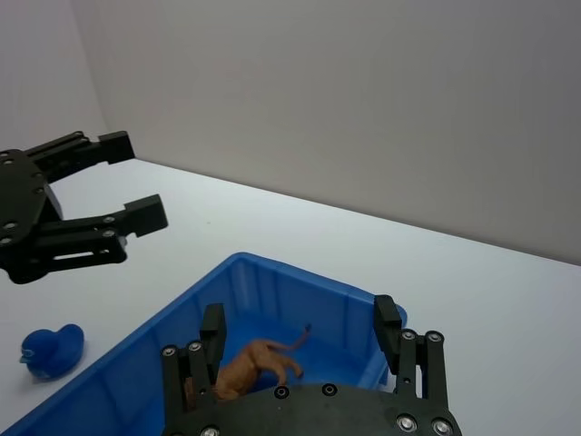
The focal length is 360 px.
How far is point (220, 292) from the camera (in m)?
0.343
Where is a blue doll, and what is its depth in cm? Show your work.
Location: (51, 350)
Edge pixels: (49, 329), (57, 378)
Size in pixels = sqrt((57 - 49)**2 + (378 - 329)**2) = 50 px
True size ~ 4.7 cm
Distance from the camera = focal length * true size / size in pixels = 360 * 4.7 / 50 = 33.8 cm
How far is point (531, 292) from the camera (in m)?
0.392
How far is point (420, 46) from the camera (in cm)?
42.7
